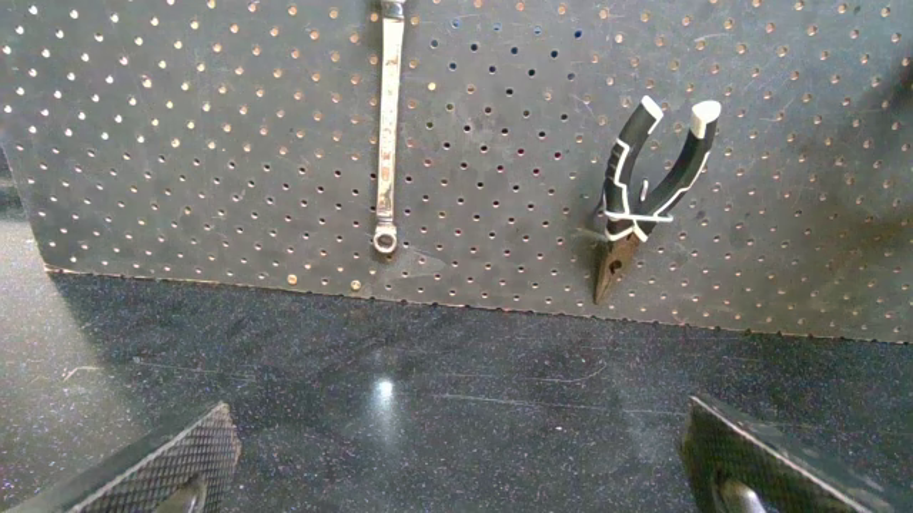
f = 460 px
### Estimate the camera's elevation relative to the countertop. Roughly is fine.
The camera is at 0.23 m.

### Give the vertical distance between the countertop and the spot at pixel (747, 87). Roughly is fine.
It's 0.19 m up.

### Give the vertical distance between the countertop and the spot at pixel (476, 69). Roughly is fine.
It's 0.18 m up.

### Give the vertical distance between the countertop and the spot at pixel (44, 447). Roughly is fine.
It's 0.00 m up.

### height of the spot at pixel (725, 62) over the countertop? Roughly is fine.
Its height is 0.20 m.

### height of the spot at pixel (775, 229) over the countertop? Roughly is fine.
It's 0.09 m up.

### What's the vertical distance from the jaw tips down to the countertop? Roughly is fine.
I'd estimate 0.15 m.

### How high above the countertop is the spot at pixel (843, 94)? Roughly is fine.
It's 0.19 m up.

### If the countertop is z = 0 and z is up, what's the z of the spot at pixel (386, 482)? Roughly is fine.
Its height is 0.00 m.

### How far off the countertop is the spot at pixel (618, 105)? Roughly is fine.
It's 0.17 m up.

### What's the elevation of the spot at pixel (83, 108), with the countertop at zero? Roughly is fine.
It's 0.14 m up.

